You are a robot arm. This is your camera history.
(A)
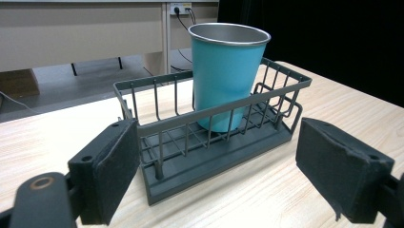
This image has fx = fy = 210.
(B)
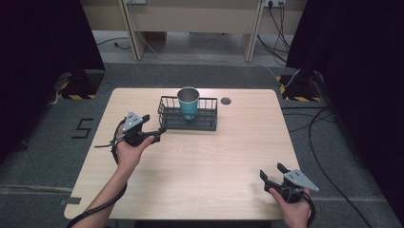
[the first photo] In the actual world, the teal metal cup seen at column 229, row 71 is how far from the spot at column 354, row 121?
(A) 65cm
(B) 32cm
B
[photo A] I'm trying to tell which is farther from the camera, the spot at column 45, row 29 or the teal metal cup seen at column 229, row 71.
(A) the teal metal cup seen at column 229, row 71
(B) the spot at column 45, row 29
B
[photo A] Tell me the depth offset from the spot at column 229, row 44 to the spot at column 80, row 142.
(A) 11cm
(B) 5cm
A
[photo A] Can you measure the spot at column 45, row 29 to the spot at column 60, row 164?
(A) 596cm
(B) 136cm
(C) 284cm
B
